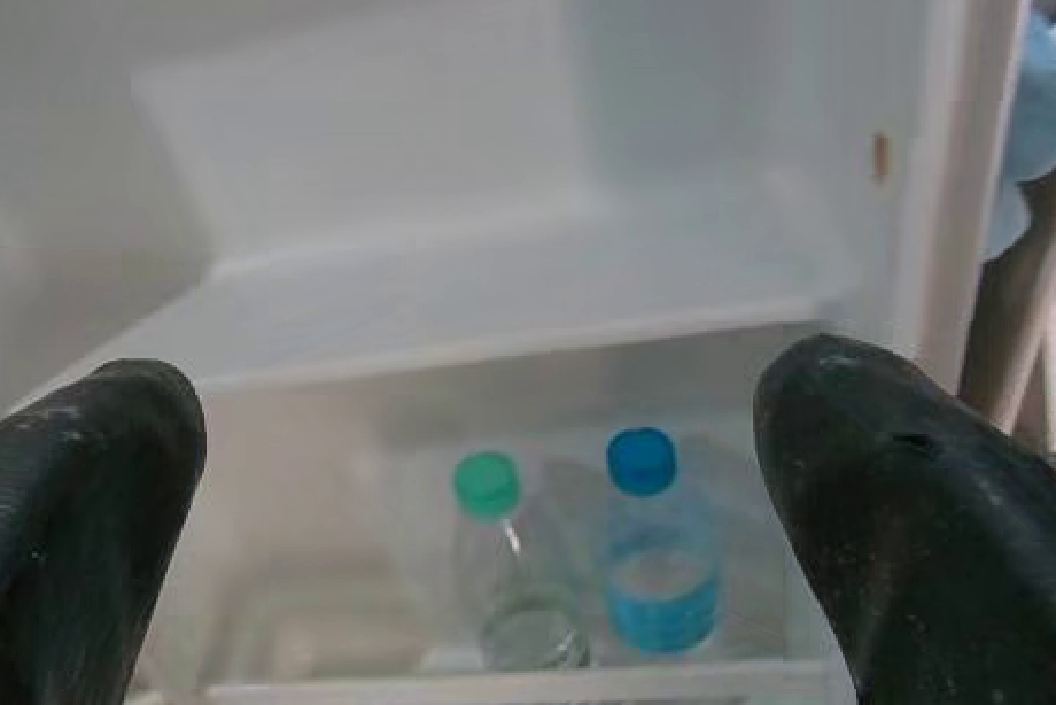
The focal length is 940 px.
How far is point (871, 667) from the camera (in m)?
0.080
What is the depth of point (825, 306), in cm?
28.9
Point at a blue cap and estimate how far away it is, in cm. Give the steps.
Position in the image: (641, 451)
Endpoints: (607, 461), (676, 461)
Span in pixels = 676 - 607 = 69 px
Real span ≈ 3.1 cm
Distance from the camera = focal length · real span / span in pixels = 940 · 3.1 / 69 = 42.2 cm
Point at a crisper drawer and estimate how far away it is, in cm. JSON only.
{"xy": [311, 644], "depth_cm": 55.6}
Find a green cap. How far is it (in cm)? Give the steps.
Position in the image: (490, 490)
Endpoints: (453, 485), (519, 485)
Span in pixels = 519 - 453 = 66 px
Real span ≈ 3.0 cm
Distance from the camera = focal length · real span / span in pixels = 940 · 3.0 / 66 = 42.7 cm
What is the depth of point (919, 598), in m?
0.072
